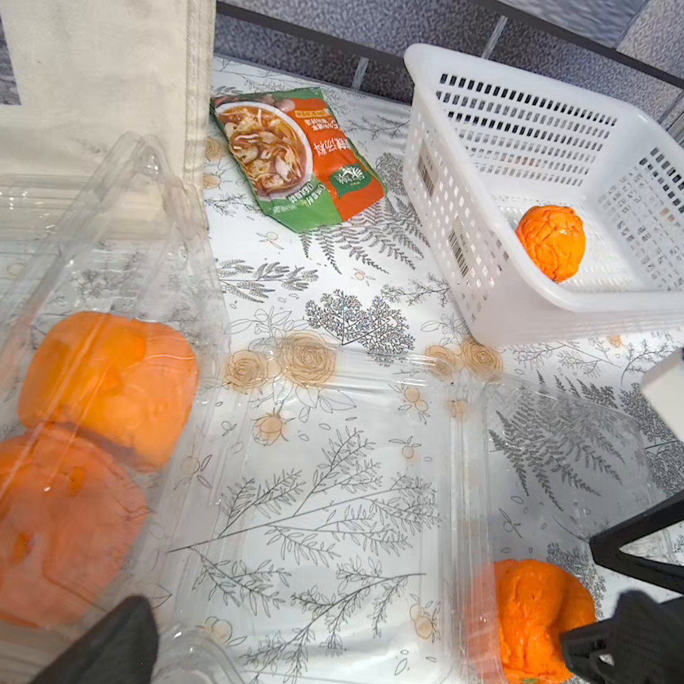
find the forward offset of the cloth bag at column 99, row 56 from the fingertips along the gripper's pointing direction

~21 centimetres

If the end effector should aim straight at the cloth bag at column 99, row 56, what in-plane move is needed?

14 centimetres to the left / 10 centimetres up

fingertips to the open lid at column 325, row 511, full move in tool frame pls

3 centimetres to the left / 11 centimetres down / 14 centimetres forward

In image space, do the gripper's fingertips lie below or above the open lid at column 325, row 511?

below

